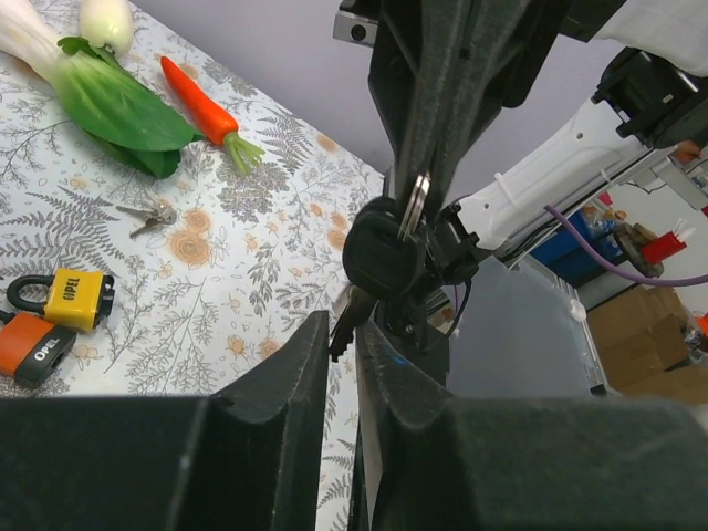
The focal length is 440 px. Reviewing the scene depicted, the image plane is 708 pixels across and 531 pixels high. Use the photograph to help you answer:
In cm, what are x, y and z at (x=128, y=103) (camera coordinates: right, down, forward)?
(-22.1, -16.9, 43.8)

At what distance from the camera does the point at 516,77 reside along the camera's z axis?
15.8cm

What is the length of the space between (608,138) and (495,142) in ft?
1.170

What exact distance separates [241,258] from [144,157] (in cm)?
14.6

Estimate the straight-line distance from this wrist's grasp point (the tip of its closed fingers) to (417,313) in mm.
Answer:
483

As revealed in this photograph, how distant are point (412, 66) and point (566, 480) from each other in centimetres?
12.6

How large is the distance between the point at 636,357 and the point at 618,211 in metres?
1.118

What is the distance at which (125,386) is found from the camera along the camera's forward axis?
13.67 inches

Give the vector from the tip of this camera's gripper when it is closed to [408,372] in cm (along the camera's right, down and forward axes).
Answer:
(1.5, 0.4, -5.7)

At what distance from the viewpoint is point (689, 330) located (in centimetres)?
190.1

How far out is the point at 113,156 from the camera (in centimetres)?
46.3

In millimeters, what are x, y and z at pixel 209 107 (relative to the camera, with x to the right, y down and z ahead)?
(-173, -206, 549)

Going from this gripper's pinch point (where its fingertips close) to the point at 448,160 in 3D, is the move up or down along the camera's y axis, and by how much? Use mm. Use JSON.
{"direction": "up", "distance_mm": 45}

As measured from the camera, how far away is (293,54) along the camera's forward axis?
2.290 ft

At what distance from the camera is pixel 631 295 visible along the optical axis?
7.219ft

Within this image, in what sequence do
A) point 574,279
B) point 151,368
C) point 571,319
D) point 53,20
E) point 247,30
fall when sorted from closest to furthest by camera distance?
point 151,368, point 53,20, point 247,30, point 571,319, point 574,279

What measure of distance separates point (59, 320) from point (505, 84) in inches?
13.59

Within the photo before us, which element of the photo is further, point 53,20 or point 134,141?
point 53,20

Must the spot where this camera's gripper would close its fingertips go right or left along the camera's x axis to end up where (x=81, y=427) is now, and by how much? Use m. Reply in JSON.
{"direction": "left", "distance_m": 0.019}

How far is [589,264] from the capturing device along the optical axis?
7.864 feet

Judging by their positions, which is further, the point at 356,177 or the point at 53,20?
the point at 356,177

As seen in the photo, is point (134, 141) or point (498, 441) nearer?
point (498, 441)

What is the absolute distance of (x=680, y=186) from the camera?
30.40 inches

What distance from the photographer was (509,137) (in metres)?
0.757

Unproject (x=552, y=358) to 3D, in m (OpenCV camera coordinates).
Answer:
(0.383, 0.165, 0.798)

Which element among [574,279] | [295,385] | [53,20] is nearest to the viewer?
[295,385]

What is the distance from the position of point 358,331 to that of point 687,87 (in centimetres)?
42.5
